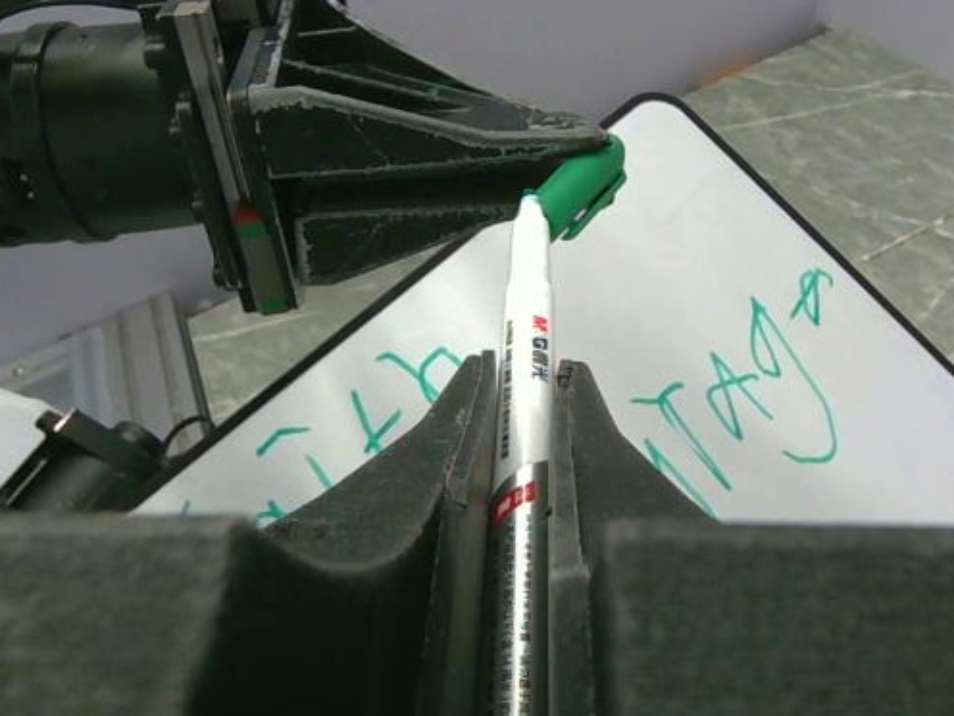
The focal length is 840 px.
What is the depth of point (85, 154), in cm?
20.9
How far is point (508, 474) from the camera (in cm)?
11.5
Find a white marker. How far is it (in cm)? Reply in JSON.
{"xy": [526, 299], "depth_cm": 15.6}
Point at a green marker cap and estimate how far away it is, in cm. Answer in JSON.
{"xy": [577, 187], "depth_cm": 20.0}
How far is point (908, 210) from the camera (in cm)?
66.0
